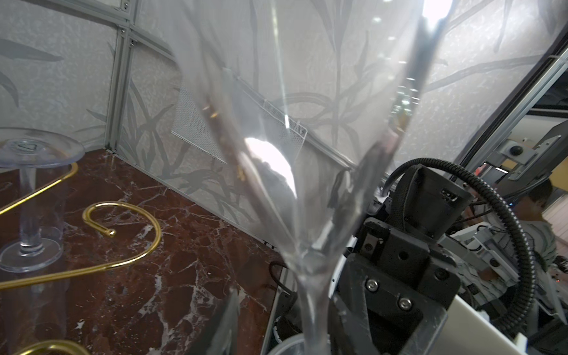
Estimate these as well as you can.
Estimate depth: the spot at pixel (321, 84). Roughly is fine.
Roughly 61 centimetres from the viewpoint.
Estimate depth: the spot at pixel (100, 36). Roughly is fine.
Roughly 61 centimetres from the viewpoint.
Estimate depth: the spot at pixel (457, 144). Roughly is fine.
Roughly 61 centimetres from the viewpoint.
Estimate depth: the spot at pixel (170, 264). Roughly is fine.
Roughly 52 centimetres from the viewpoint.
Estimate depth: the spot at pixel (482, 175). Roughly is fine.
Roughly 60 centimetres from the viewpoint.
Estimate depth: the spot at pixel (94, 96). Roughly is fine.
Roughly 68 centimetres from the viewpoint.
